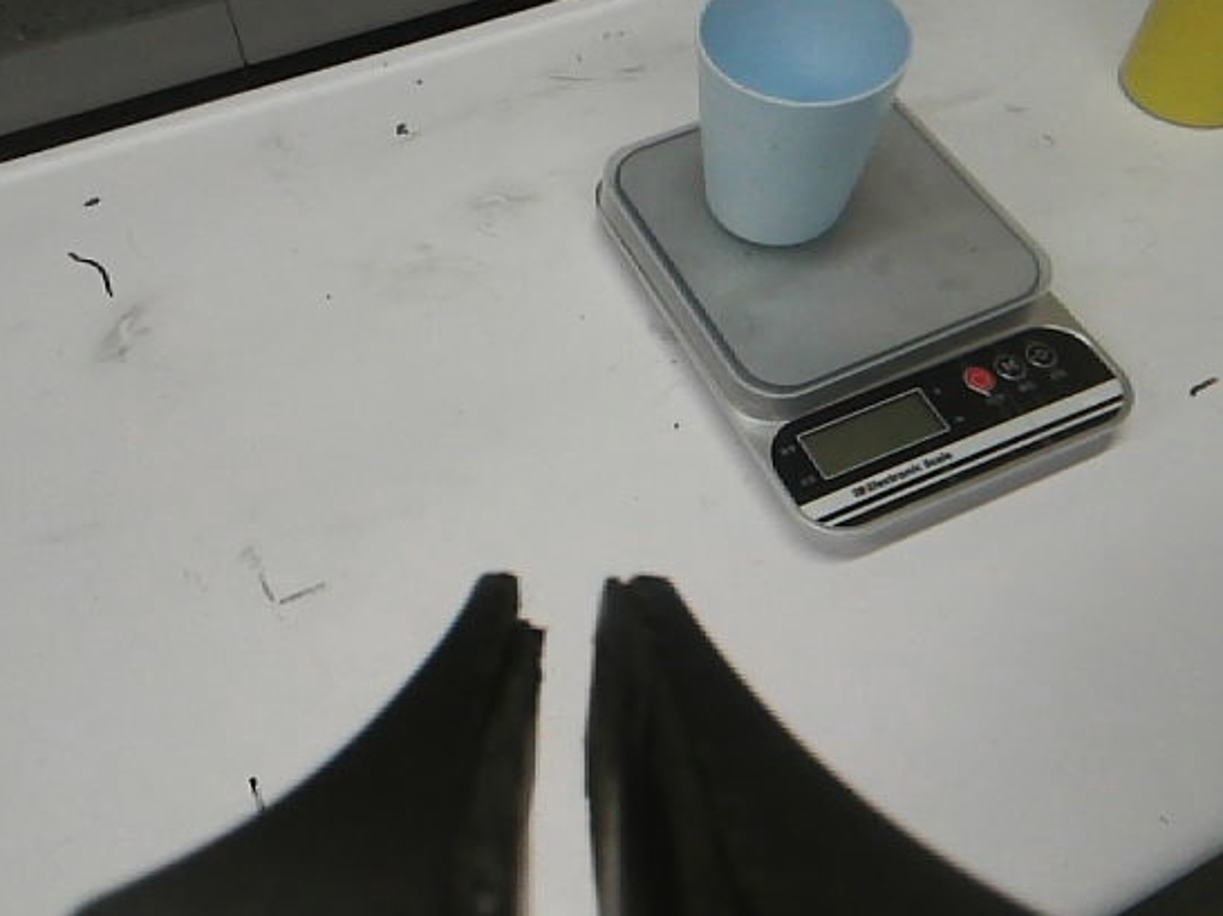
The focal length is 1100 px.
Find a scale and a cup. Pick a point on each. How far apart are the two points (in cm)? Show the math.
Scale: at (894, 363), depth ≈ 41.8 cm
Cup: at (805, 48), depth ≈ 42.3 cm
Difference across the image ≈ 12.6 cm
Depth difference = 42.3 - 41.8 = 0.5 cm
Distance = sqrt(difference across the image^2 + depth difference^2) = sqrt(12.6^2 + 0.5^2) = 12.6 cm
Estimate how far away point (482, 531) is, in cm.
41.2
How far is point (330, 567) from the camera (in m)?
0.405
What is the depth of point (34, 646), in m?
0.387
